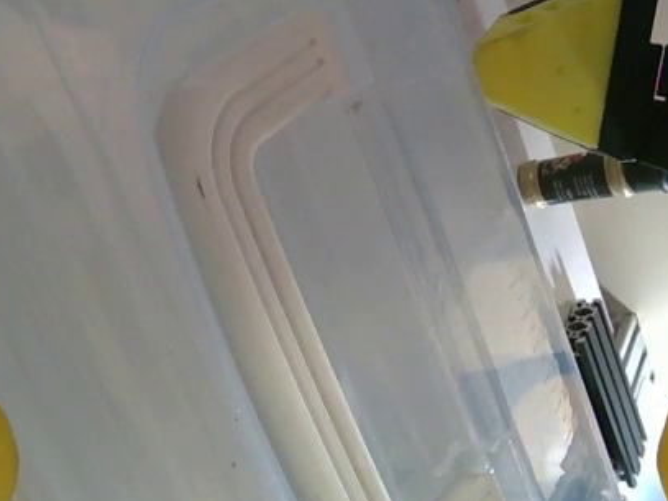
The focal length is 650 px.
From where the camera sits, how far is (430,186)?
1.321 feet

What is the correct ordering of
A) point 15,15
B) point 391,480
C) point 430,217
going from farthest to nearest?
point 430,217
point 391,480
point 15,15

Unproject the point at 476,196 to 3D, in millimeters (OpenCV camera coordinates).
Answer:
(99, -38, 449)

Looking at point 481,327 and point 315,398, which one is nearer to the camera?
point 315,398

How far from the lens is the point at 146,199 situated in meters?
0.238

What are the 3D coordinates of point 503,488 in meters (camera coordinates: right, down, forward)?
(0.104, 0.145, 0.409)

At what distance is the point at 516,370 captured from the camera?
0.459 metres

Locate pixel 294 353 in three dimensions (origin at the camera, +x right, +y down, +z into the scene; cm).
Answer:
(-1.7, 4.4, 28.3)

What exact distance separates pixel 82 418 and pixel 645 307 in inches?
24.90

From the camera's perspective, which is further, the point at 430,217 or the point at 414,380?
the point at 430,217

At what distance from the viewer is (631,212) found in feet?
2.141

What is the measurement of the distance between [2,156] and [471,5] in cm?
39.0

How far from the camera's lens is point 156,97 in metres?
0.246

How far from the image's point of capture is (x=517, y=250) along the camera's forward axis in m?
0.489

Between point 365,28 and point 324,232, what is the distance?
0.435ft

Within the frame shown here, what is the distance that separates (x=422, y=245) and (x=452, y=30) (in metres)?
0.172

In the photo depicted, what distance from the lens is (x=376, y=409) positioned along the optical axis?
33.2cm

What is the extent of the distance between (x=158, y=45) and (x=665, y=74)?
0.616 feet

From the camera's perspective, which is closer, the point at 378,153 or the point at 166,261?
the point at 166,261

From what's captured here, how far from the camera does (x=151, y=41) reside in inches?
9.73

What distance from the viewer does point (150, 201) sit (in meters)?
0.239

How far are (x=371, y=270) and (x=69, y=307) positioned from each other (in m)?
0.170

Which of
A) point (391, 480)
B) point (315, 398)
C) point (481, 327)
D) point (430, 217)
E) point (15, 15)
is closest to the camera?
point (15, 15)
